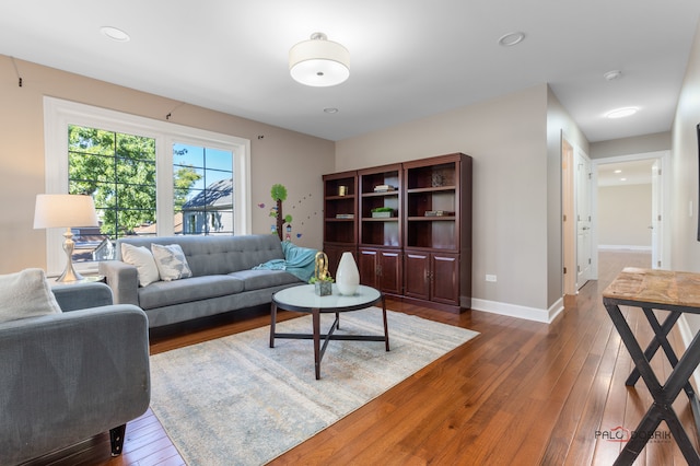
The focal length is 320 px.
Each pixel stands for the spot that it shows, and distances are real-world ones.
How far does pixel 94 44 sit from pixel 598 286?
23.8ft

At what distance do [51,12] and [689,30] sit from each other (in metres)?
4.74

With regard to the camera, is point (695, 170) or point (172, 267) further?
point (172, 267)

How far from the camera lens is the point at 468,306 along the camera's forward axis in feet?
13.0

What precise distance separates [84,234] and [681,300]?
4.58 meters

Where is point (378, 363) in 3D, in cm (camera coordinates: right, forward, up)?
(22, 238, -98)

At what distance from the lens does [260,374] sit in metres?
2.22

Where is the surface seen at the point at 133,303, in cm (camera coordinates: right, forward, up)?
(-186, 275, -61)

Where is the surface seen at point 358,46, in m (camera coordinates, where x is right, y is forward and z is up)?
(0.07, 2.69, 1.57)

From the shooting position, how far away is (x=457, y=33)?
98.6 inches

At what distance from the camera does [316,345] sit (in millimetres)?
2172

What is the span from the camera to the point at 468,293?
13.0 ft

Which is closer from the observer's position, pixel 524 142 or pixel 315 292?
pixel 315 292

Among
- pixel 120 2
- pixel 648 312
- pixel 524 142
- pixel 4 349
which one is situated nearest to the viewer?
pixel 4 349

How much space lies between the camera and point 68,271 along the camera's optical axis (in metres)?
2.64

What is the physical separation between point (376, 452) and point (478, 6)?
277 centimetres

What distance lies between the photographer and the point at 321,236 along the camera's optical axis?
564cm

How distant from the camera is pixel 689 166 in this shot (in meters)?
2.79

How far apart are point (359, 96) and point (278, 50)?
1266 mm

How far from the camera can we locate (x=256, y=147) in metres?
4.67

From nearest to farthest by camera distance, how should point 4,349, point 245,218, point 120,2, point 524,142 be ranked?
point 4,349 → point 120,2 → point 524,142 → point 245,218

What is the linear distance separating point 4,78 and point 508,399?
4.73 m

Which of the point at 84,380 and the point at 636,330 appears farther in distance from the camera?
the point at 636,330
